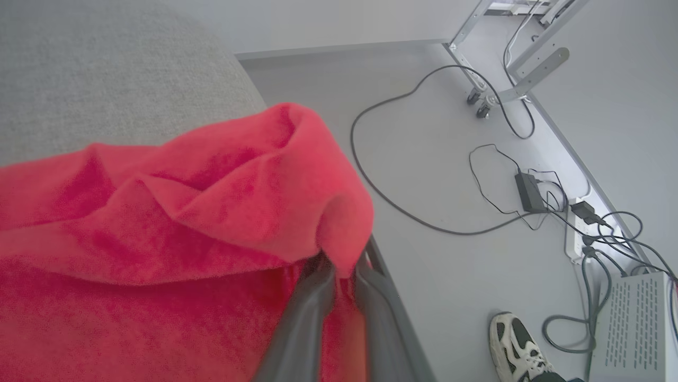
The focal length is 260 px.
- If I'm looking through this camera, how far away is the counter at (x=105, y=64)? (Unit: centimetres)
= 21.2
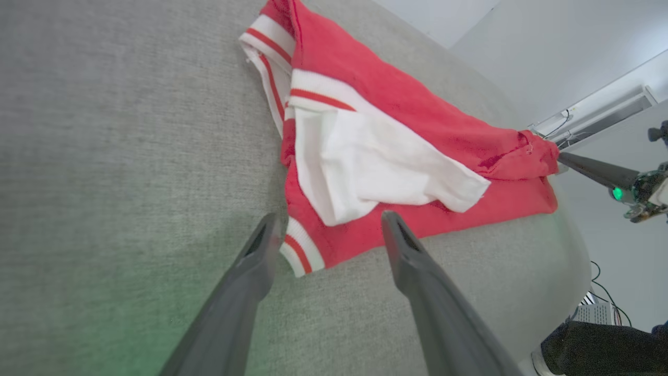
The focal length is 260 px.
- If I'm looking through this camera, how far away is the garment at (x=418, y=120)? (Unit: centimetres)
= 20.4
